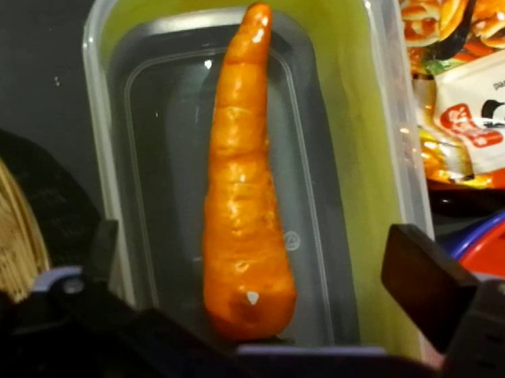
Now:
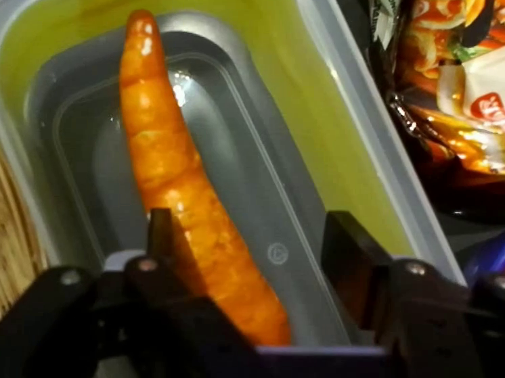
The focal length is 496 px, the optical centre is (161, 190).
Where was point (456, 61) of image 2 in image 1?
[428, 76]
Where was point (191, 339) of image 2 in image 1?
on the gripper
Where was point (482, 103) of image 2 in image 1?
[451, 113]
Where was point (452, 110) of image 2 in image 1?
[423, 120]
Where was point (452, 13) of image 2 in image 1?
[426, 32]
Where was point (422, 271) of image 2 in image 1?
on the gripper
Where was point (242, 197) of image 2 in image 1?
hidden
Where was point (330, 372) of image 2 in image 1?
on the gripper
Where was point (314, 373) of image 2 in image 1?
on the gripper
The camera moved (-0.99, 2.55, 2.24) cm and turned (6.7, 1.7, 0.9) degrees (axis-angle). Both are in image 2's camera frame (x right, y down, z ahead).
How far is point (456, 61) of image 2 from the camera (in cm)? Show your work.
In image 1: (428, 76)
Lens distortion: small
Corrected for the turn = (428, 76) rotated by (-6.7, -1.7, -0.9) degrees = (403, 133)
Disparity in y = 133 - 61 = 72 px
Pixels from centre = 133 - 190 = -57 px
Depth = (focal length * move down - pixels from centre * move ahead) / disparity = (496 * 2.55 - (-57) * 2.24) / 72 = (1264.8 - (-127.68)) / 72 = 1392.48 / 72 = 19.3 cm
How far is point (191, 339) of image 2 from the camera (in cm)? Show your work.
In image 1: it moves with the camera, so can't triangulate
Estimated depth: about 9.0 cm
